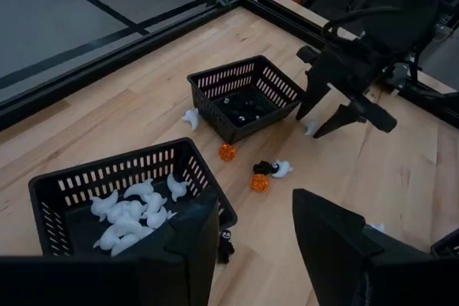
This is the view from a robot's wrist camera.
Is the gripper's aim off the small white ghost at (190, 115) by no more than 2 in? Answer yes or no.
No
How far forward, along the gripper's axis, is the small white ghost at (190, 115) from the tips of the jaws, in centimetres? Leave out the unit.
29.9
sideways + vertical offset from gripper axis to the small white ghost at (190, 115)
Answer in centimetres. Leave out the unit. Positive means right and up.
(-7.9, -2.7)
